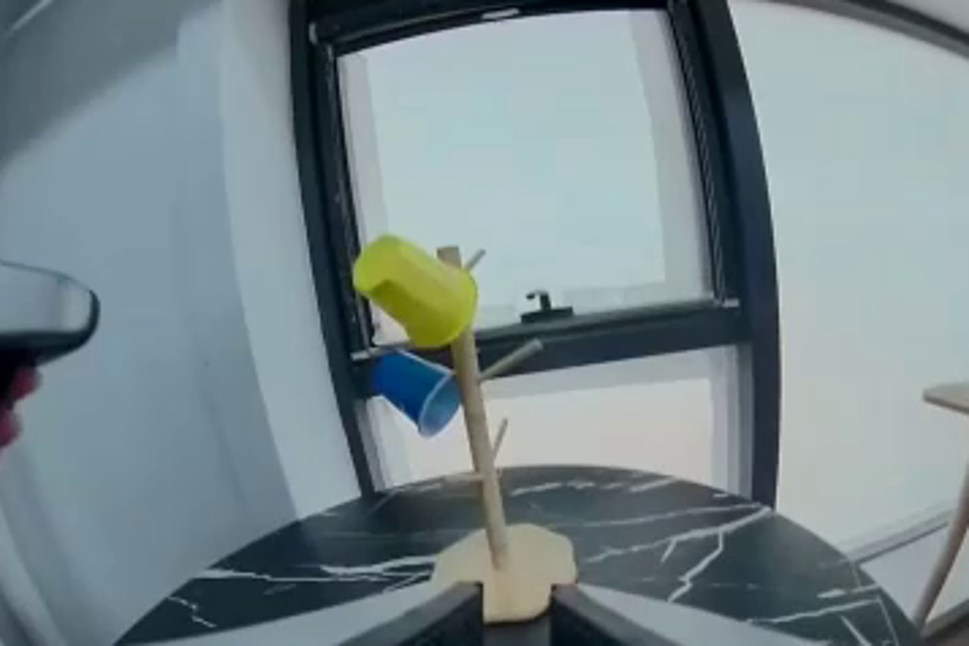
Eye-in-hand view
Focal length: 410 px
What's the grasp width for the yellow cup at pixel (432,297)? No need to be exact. I'd put it at 5 cm.
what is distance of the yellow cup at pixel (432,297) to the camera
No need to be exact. Somewhere near 29 cm.
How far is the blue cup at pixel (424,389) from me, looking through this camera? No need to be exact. 37 cm or so.
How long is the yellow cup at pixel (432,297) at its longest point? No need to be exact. I'd put the yellow cup at pixel (432,297) at 9 cm.
